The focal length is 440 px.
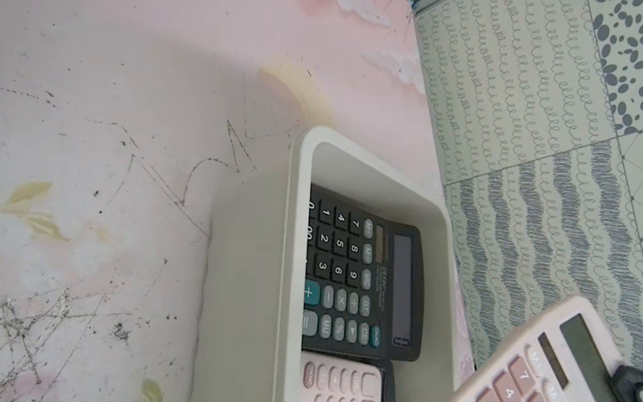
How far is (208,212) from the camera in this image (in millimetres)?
411

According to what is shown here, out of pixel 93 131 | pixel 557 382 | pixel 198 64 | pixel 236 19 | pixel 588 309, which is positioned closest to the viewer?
pixel 557 382

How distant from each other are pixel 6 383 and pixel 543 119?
76.8cm

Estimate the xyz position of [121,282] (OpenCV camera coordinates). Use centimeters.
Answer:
(-15.3, 5.9, 34.0)

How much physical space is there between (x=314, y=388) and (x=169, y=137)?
0.776 ft

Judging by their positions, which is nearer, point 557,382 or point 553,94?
point 557,382

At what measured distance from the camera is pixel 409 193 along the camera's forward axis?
15.93 inches

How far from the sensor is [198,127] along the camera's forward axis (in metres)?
0.423

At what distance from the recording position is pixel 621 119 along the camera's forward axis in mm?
660

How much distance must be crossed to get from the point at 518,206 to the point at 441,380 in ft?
1.487

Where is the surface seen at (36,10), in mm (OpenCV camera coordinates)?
(-210, -131, 338)

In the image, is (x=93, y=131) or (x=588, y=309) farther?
(x=93, y=131)

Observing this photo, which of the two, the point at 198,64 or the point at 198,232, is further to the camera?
the point at 198,64

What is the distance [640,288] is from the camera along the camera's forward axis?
2.101ft

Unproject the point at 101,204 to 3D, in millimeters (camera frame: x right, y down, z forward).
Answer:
(-167, 3, 342)

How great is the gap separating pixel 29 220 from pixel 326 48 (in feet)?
1.347

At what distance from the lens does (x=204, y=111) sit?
0.430m

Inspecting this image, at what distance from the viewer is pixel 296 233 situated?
0.924 feet

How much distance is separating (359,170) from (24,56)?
0.257m

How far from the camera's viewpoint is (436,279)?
428 mm

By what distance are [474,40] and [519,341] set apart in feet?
2.233

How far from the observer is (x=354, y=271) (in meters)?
0.371

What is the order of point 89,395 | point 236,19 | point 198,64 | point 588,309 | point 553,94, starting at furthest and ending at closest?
point 553,94 → point 236,19 → point 198,64 → point 89,395 → point 588,309
